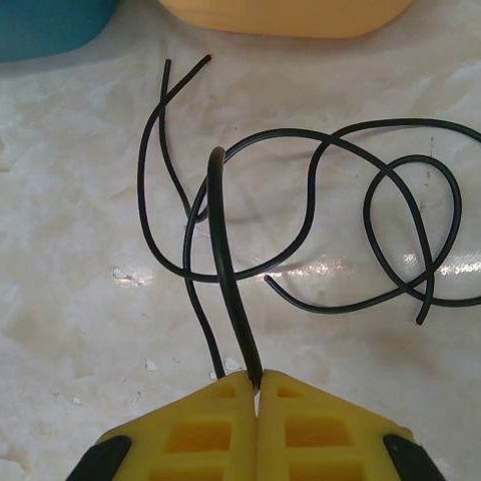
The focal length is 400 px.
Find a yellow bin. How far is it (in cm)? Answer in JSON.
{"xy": [319, 19], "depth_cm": 16.7}
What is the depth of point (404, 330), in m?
0.183
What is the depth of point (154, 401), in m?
0.217
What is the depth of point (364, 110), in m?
0.190
